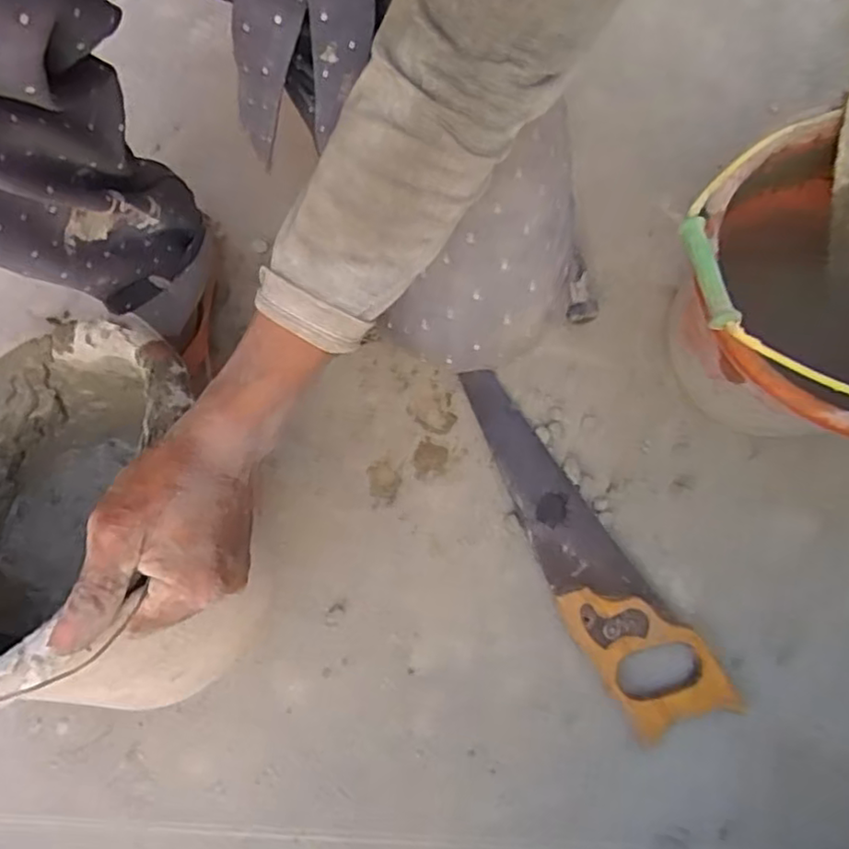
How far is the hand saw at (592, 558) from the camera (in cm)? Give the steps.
Edges: (460, 373), (689, 716)
Actual size ~ 37.8 cm
Size in pixels = sqrt((689 - 460)**2 + (716 - 373)**2) = 412 px
Focal length ~ 660 px
Distance from the camera = focal length * actual size / size in pixels = 660 * 37.8 / 412 = 60.6 cm
